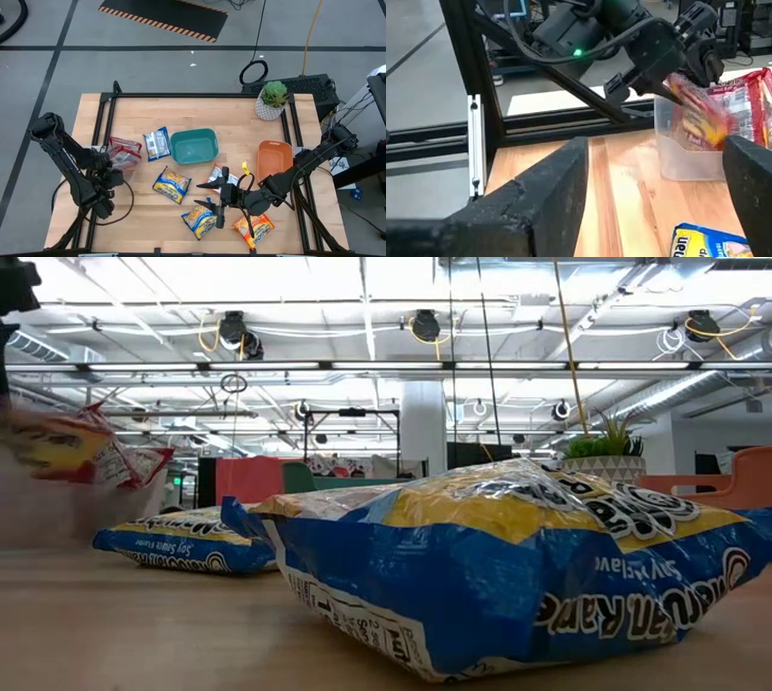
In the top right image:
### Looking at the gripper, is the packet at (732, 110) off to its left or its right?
Right

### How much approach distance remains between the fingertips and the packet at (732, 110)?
~32.5 cm

